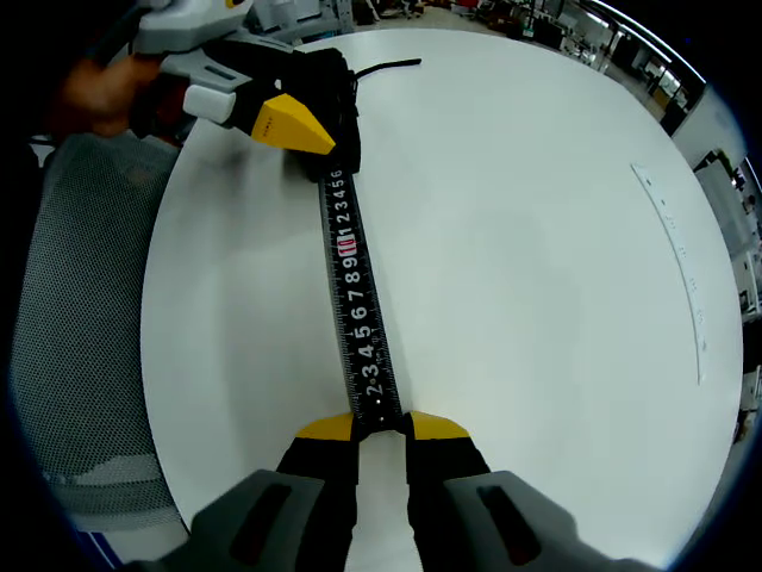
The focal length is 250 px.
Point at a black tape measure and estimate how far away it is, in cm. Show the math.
Position in the image: (369, 374)
Endpoints: (333, 305), (376, 296)
Size in pixels = √((376 - 333)² + (305 - 296)²) = 44 px
True size ≈ 2.1 cm
Depth = focal length · true size / size in pixels = 250 · 2.1 / 44 = 11.9 cm
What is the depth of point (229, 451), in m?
0.12
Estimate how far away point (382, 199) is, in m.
0.16
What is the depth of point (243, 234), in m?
0.16
